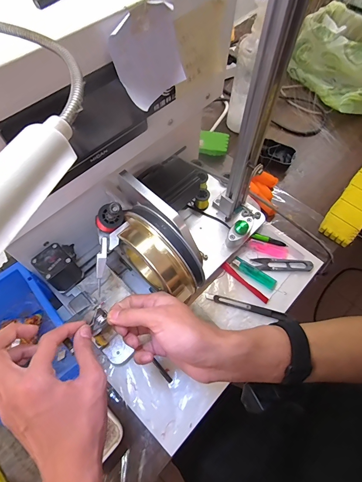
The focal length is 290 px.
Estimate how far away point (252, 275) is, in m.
0.48
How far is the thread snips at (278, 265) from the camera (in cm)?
49.8
